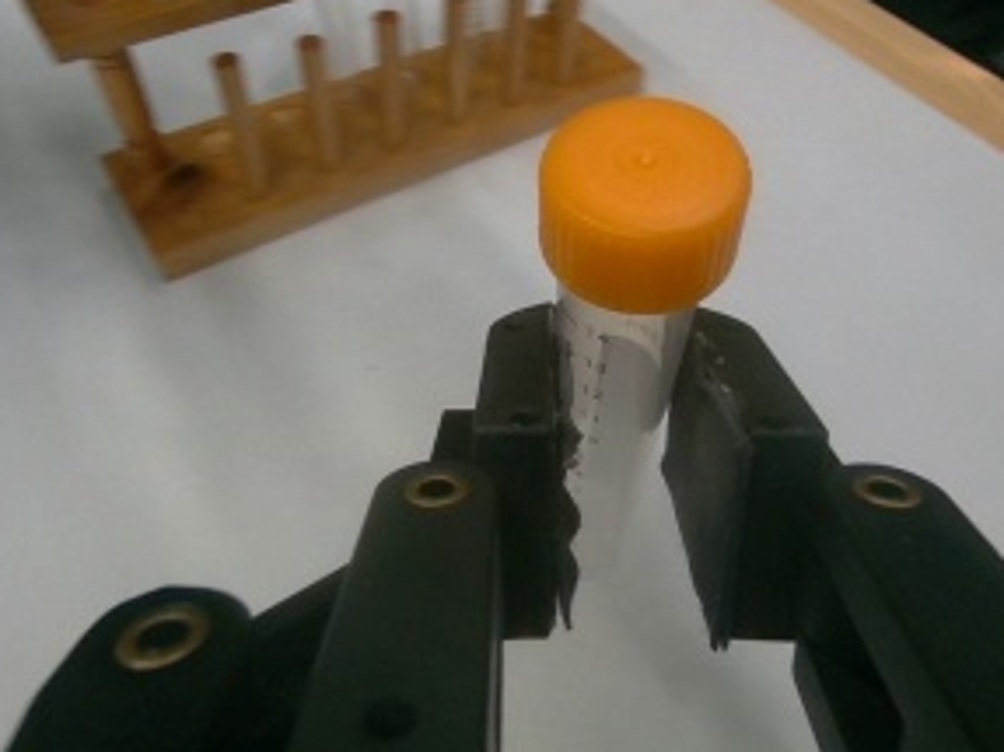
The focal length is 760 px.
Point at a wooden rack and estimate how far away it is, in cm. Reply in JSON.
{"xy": [225, 183], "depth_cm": 30.2}
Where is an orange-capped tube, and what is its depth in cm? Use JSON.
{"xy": [652, 232], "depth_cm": 6.6}
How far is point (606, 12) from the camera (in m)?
0.435
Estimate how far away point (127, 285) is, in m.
0.285
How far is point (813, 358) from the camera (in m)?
0.286
